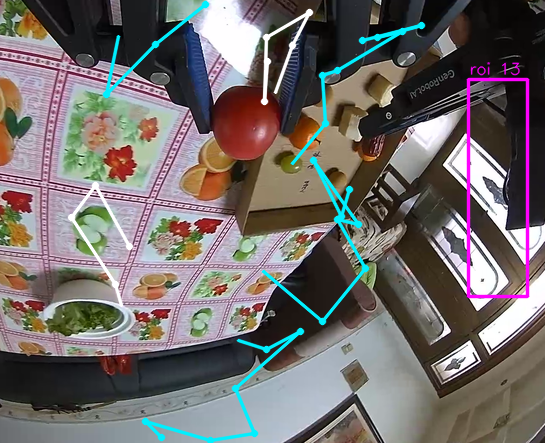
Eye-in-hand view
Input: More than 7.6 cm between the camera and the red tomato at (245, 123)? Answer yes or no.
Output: yes
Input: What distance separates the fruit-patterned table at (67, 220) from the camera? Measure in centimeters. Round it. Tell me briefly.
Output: The camera is 22 cm from the fruit-patterned table at (67, 220).
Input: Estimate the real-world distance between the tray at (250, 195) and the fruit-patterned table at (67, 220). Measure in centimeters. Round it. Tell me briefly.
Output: Approximately 21 cm.
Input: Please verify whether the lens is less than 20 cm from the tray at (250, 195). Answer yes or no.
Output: no
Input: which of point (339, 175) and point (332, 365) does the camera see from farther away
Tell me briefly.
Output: My answer is point (332, 365).
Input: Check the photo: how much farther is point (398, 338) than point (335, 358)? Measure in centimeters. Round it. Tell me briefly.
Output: Approximately 69 cm.
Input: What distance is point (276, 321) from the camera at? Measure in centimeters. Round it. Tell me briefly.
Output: Depth: 170 cm.
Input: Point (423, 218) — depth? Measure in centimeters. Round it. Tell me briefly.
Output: That's 283 cm.
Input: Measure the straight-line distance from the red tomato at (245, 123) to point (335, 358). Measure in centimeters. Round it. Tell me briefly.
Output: About 266 cm.
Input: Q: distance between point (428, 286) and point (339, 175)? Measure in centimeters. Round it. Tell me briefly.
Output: That's roughly 313 cm.
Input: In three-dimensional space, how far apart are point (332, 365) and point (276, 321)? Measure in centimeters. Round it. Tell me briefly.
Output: They're about 102 cm apart.
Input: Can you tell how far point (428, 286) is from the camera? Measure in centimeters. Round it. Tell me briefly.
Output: It's roughly 271 cm from the lens.
